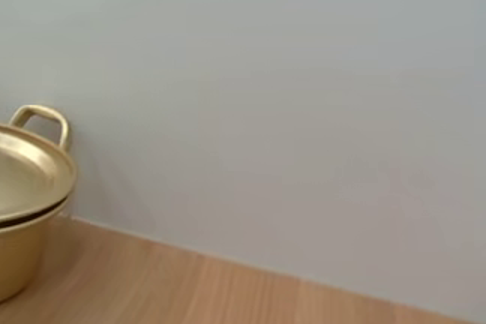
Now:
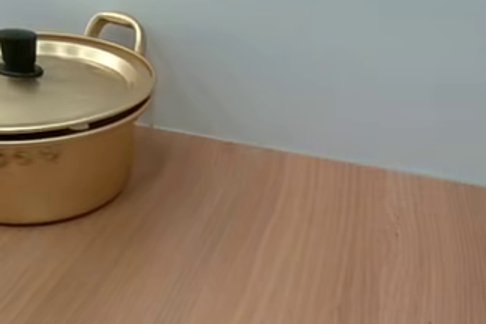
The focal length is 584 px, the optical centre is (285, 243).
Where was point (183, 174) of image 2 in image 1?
[95, 271]
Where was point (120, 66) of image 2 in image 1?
[42, 160]
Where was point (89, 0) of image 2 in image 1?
[17, 91]
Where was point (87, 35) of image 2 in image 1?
[12, 124]
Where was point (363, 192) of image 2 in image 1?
[275, 302]
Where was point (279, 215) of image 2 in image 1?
[189, 321]
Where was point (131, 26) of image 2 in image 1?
[58, 120]
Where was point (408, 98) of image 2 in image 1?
[324, 214]
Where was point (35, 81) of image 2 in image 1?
out of view
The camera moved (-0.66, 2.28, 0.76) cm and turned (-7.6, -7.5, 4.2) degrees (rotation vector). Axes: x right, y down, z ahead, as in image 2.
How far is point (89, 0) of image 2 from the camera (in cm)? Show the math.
Match in image 1: (17, 91)
Lens distortion: small
With the camera's turn undone = (17, 91) rotated by (7.6, 7.5, -4.2) degrees = (83, 33)
Disparity in y = 33 - 0 = 33 px
Pixels from centre = 33 - 243 = -210 px
Depth = (focal length * move down - pixels from centre * move ahead) / disparity = (584 * 2.28 - (-210) * 0.76) / 33 = (1331.52 - (-159.6)) / 33 = 1491.12 / 33 = 45.2 cm
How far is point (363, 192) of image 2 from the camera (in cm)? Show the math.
Match in image 1: (275, 302)
Lens distortion: small
With the camera's turn undone = (275, 302) rotated by (7.6, 7.5, -4.2) degrees = (353, 222)
Disparity in y = 222 - 192 = 30 px
Pixels from centre = 222 - 243 = -21 px
Depth = (focal length * move down - pixels from centre * move ahead) / disparity = (584 * 2.28 - (-21) * 0.76) / 30 = (1331.52 - (-15.96)) / 30 = 1347.48 / 30 = 44.9 cm
